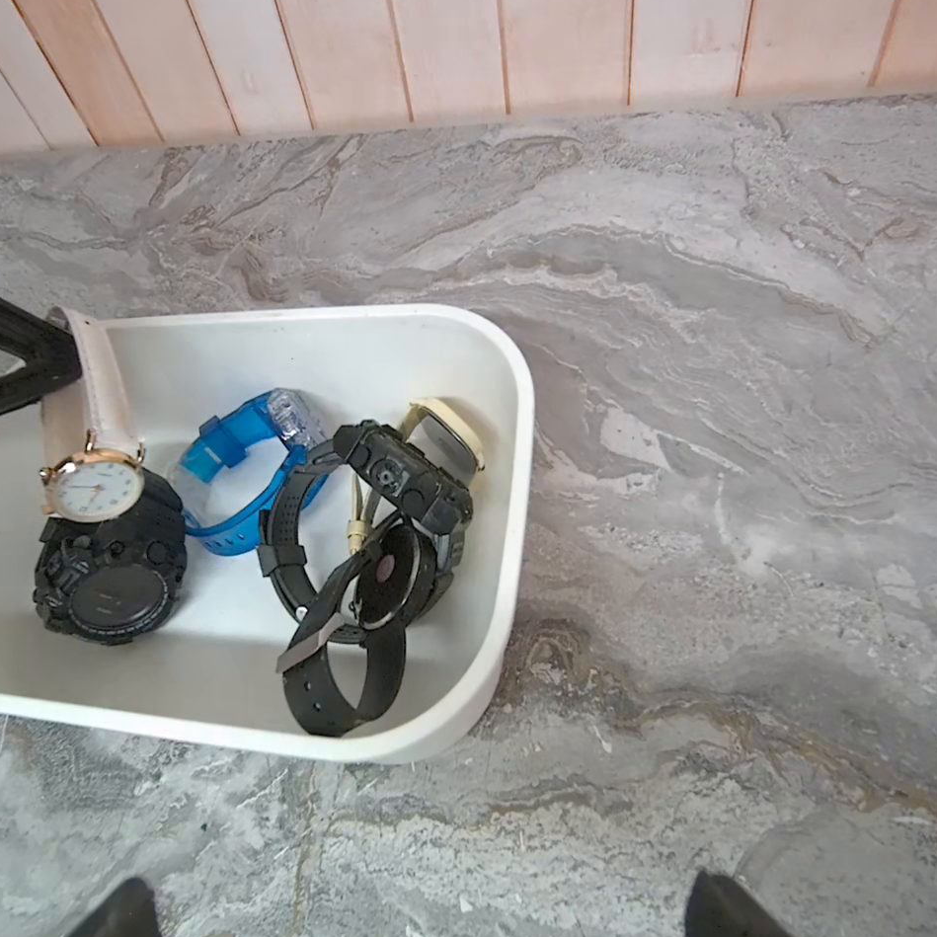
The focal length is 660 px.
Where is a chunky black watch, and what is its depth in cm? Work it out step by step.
Location: (110, 569)
Endpoints: (93, 523), (144, 633)
Span in the image = sqrt((144 - 93)**2 + (633 - 523)**2) = 121 px
Actual span ~ 5.0 cm
Distance = focal length * actual span / span in the image = 660 * 5.0 / 121 = 27.3 cm
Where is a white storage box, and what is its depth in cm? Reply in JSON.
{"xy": [189, 684], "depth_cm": 27.8}
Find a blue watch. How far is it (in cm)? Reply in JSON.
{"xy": [274, 417], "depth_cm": 29.4}
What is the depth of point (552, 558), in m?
0.28
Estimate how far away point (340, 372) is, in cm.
29.4
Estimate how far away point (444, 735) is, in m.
0.20
